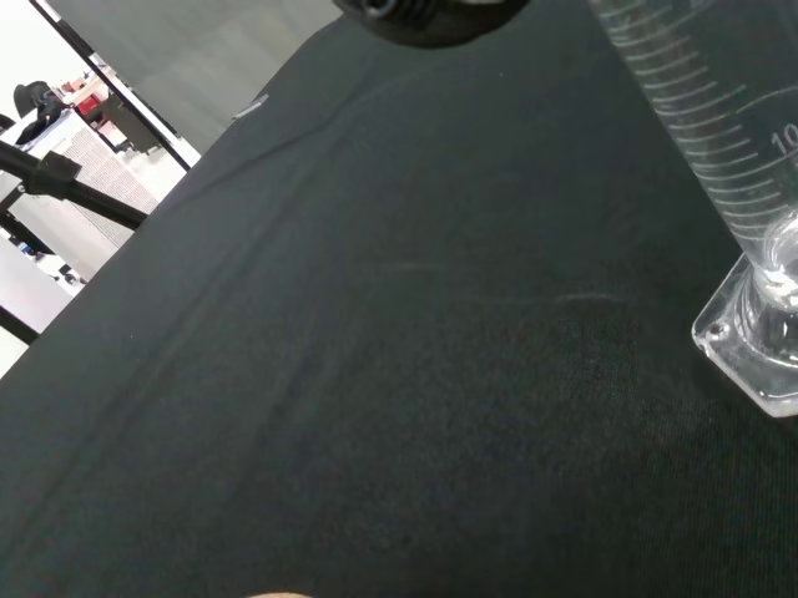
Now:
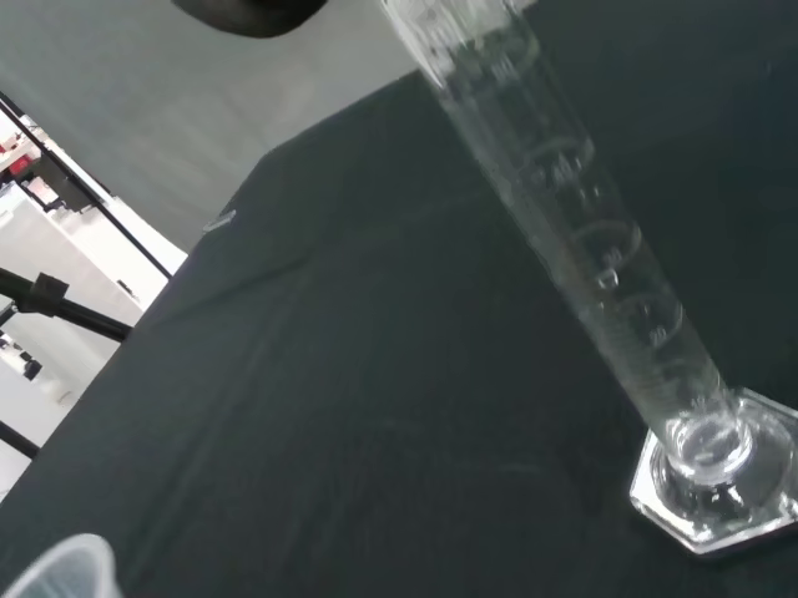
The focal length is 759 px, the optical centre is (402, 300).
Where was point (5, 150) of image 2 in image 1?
[74, 89]
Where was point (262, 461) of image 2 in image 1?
[256, 323]
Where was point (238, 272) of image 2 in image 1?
[262, 146]
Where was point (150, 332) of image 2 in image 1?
[165, 215]
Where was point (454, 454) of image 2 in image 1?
[488, 289]
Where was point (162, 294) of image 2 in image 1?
[182, 182]
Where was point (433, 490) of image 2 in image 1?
[456, 333]
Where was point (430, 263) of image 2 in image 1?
[475, 96]
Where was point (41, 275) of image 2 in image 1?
[50, 154]
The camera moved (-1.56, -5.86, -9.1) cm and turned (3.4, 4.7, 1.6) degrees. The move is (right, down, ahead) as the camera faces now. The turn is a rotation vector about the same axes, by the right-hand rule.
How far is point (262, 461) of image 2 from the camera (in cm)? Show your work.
In image 1: (256, 323)
Lens distortion: small
Corrected for the turn = (256, 323) rotated by (-3.4, -4.7, -1.6) degrees = (191, 374)
Disparity in y = 374 − 461 = -87 px
Pixels from centre = 374 − 300 = 74 px
Depth = (focal length × move down − pixels from centre × move ahead) / disparity = (759 × (-5.86) − 74 × (-9.1)) / (-87) = (-4447.74 − (-673.4)) / (-87) = -3774.34 / (-87) = 43.4 cm
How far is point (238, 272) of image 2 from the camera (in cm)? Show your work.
In image 1: (262, 146)
Lens distortion: small
Corrected for the turn = (262, 146) rotated by (-3.4, -4.7, -1.6) degrees = (195, 195)
Disparity in y = 195 − 272 = -77 px
Pixels from centre = 195 − 300 = -105 px
Depth = (focal length × move down − pixels from centre × move ahead) / disparity = (759 × (-5.86) − (-105) × (-9.1)) / (-77) = (-4447.74 − 955.5) / (-77) = -5403.24 / (-77) = 70.2 cm
